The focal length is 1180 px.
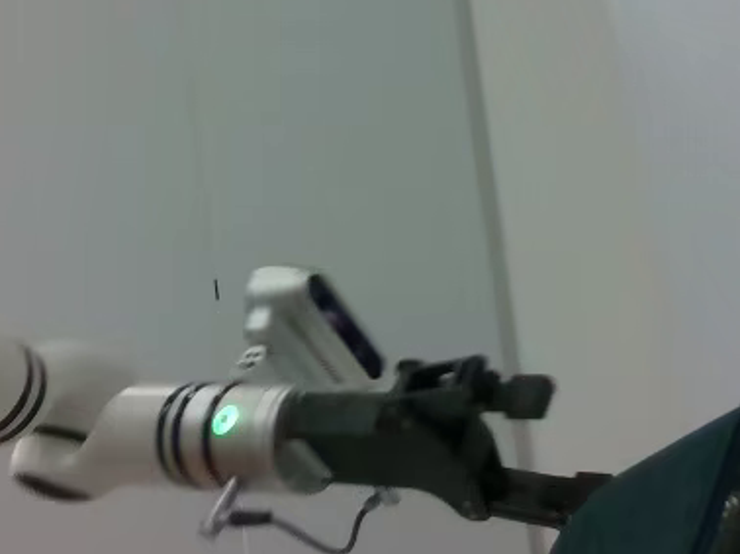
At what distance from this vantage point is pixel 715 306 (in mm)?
1033

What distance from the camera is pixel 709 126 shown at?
1.009 meters

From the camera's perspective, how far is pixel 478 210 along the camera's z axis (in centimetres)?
161.4

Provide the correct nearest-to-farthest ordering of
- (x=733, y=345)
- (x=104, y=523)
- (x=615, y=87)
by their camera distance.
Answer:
(x=733, y=345) < (x=615, y=87) < (x=104, y=523)

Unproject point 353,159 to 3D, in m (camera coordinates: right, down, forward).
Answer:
(-0.023, -0.161, 1.612)

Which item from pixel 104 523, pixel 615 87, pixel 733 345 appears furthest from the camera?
pixel 104 523

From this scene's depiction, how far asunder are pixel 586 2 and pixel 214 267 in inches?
24.17

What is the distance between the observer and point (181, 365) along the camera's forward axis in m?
1.571

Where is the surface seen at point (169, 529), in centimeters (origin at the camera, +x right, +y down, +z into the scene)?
(-25.7, 32.3, 154.5)

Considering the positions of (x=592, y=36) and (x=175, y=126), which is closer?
(x=592, y=36)

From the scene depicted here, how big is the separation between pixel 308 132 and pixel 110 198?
279 mm

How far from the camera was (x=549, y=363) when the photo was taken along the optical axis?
4.850ft

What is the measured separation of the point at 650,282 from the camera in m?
1.184

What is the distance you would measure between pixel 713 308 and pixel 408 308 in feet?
2.014

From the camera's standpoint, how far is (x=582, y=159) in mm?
1316

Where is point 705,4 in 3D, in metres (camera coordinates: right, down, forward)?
(0.283, -0.230, 0.993)

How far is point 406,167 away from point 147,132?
13.88 inches

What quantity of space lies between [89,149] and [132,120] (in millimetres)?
69

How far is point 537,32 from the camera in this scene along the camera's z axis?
4.616 ft

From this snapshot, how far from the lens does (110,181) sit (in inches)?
62.34

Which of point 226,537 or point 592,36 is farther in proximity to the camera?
point 226,537

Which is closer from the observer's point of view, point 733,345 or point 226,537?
point 733,345

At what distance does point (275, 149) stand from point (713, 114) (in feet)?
2.421
